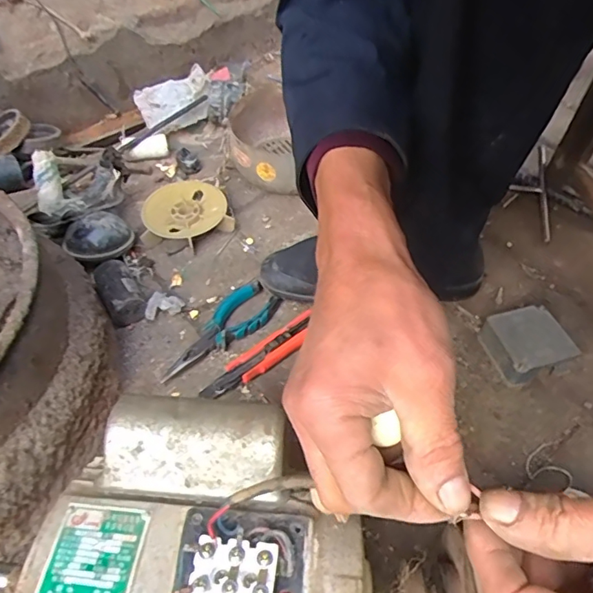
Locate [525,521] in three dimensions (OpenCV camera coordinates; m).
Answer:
(0.096, 0.094, 0.210)

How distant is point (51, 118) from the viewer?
0.819 m

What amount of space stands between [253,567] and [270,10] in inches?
38.52

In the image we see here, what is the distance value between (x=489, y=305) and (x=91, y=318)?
0.453 m

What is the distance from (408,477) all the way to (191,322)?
415 mm

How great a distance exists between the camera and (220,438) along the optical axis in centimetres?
30.4

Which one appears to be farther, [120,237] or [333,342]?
[120,237]

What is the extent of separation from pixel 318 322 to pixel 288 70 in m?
0.183

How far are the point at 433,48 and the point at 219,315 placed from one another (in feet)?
1.207

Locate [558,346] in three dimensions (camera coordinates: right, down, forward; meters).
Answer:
(0.272, 0.052, 0.520)

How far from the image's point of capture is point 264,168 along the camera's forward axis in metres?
0.697

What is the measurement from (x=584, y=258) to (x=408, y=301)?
21.66 inches

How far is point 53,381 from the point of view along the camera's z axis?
452mm

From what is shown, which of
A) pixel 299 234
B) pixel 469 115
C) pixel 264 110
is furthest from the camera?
pixel 264 110

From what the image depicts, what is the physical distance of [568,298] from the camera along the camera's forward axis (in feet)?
2.023

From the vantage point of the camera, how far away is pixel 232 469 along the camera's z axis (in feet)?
0.993

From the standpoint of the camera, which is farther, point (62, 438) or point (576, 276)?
point (576, 276)

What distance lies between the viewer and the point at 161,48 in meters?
0.865

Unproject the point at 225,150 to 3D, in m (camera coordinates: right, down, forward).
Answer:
(-0.112, -0.228, 0.786)

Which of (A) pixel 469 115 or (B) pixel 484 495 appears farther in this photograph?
(A) pixel 469 115

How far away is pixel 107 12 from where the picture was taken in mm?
801

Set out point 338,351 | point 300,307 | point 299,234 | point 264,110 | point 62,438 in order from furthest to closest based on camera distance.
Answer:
point 264,110 > point 299,234 > point 300,307 > point 62,438 > point 338,351

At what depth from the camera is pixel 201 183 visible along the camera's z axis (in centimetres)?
72.4
